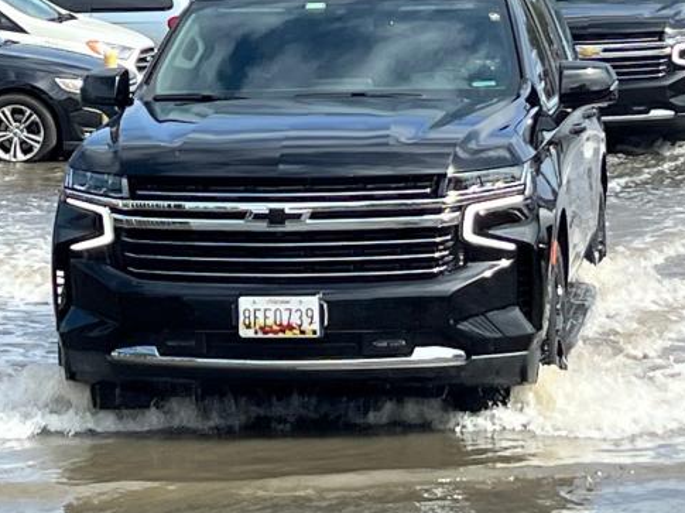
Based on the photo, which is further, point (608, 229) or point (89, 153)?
point (608, 229)

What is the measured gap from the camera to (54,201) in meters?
15.6

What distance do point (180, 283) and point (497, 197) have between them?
1.25m

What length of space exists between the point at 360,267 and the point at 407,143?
543 mm

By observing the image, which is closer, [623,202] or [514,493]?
[514,493]

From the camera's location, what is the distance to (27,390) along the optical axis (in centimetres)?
891

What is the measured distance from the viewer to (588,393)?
8.67 metres

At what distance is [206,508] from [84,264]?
46.7 inches

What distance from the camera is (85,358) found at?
7857 mm

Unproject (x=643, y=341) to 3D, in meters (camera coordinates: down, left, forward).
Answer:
(0.42, -1.49, 10.20)

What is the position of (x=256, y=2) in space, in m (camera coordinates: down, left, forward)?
(-1.22, 0.41, 9.67)

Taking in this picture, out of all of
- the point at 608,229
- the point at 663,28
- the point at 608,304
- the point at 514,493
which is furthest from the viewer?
the point at 663,28

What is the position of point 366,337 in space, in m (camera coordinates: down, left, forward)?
(0.30, -0.09, 7.56)

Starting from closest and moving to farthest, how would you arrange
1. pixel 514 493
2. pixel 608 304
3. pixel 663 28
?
pixel 514 493
pixel 608 304
pixel 663 28

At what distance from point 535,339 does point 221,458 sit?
51.2 inches

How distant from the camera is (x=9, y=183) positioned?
55.1 ft

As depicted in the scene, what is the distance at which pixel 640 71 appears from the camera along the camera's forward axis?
59.1 feet

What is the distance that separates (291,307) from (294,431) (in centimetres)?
93

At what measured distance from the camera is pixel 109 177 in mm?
7853

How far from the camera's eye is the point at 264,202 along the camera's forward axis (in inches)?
298

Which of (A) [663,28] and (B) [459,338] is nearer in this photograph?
(B) [459,338]

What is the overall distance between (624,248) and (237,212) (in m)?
6.00

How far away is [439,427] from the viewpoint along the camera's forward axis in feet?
27.2
